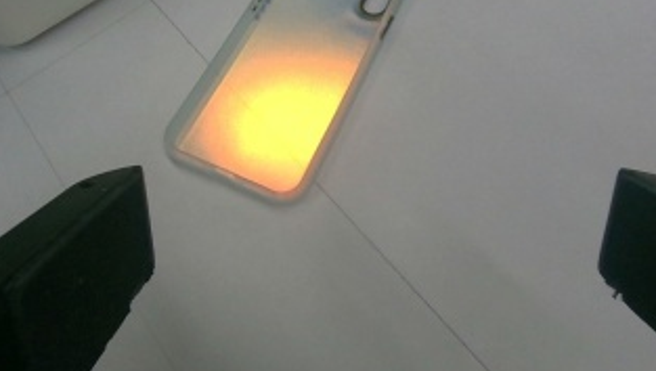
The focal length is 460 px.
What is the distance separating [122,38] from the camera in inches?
9.81

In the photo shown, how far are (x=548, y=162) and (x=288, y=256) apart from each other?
12.1 centimetres

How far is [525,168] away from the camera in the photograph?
0.653ft

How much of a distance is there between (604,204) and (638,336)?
0.052m

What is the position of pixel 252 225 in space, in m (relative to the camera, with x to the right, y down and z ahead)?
(-0.033, 0.017, 0.203)

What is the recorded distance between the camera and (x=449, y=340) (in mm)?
178

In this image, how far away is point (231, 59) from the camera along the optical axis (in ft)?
0.774

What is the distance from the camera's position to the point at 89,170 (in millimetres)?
221

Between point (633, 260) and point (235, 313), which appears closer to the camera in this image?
point (633, 260)

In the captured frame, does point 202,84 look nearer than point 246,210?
No

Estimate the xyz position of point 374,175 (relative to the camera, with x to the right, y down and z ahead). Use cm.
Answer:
(2.1, -0.5, 20.5)

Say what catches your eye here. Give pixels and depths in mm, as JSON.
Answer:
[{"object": "phone case", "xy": [294, 66], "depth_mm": 231}]

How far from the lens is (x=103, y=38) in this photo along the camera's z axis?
0.822 ft

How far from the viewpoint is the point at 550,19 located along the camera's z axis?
0.226 metres

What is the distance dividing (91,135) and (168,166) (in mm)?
47

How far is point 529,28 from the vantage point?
0.226 metres

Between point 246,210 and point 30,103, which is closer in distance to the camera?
point 246,210

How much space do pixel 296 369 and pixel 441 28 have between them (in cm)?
17.5
